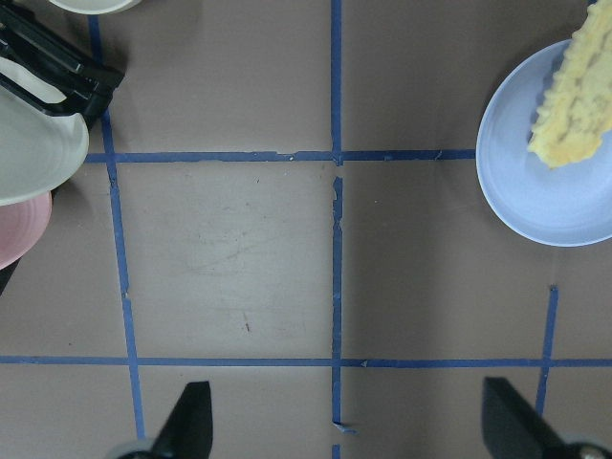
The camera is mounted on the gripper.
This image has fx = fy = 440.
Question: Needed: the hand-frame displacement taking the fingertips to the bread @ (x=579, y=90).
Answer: 24.5 centimetres right / 16.3 centimetres up / 27.5 centimetres forward

